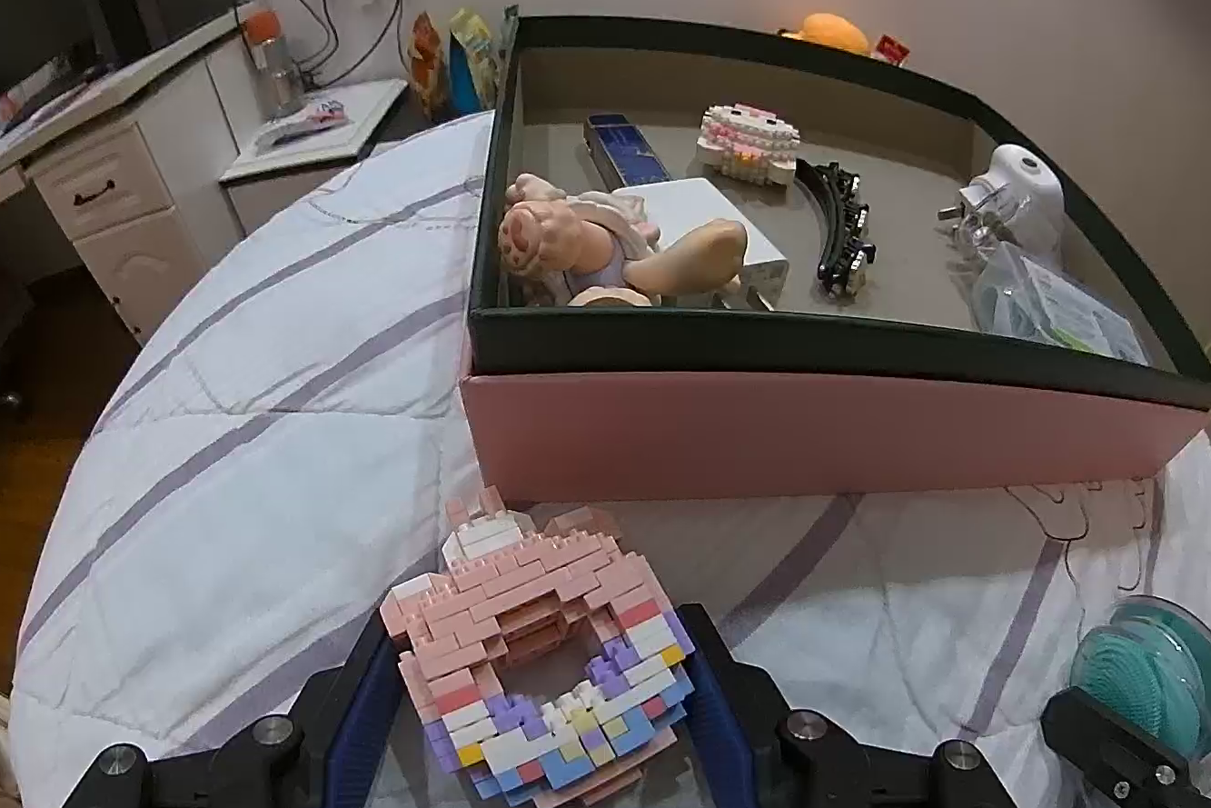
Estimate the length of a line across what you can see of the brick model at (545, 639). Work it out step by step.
Physical size ~ 5.0 cm
Edge pixels: (415, 705), (658, 583)
Size in the image = sqrt((658 - 415)**2 + (705 - 583)**2) = 272 px
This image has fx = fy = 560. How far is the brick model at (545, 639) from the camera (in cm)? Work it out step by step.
Distance from the camera = focal length * physical size / size in the image = 560 * 5.0 / 272 = 10.3 cm
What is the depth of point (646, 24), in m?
0.209
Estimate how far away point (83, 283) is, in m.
1.457
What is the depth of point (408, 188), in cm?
21.6
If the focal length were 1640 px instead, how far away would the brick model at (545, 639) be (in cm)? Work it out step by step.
Distance from the camera = focal length * physical size / size in the image = 1640 * 5.0 / 272 = 30.1 cm
